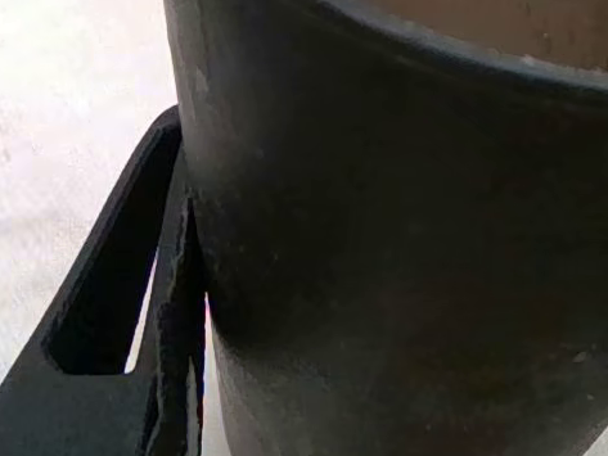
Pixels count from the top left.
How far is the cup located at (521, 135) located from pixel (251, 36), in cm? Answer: Approximately 2.2 cm.
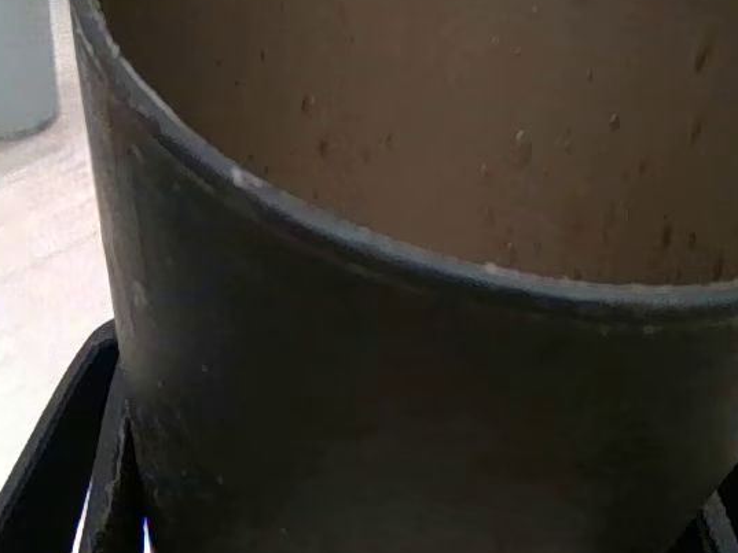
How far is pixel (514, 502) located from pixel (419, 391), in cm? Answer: Approximately 1.9 cm.
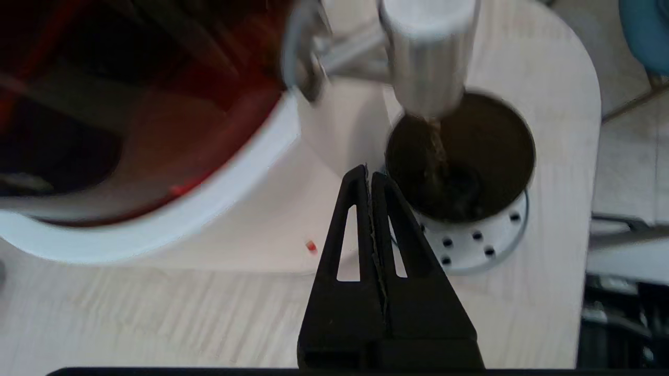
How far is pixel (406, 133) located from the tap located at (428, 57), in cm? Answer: Approximately 9.7 cm.
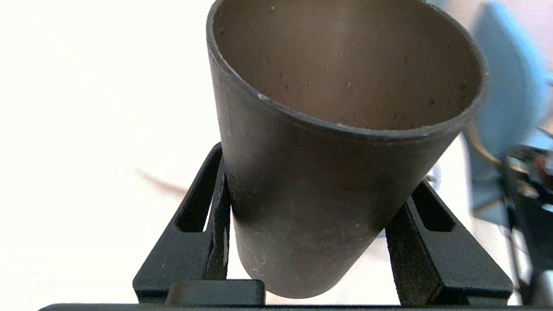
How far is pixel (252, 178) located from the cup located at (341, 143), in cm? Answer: Approximately 4.0 cm.
